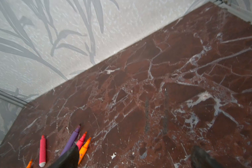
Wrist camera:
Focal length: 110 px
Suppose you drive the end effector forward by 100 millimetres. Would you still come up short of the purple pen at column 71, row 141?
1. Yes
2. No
1.
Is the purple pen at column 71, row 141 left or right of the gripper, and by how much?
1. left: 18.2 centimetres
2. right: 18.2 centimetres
1.
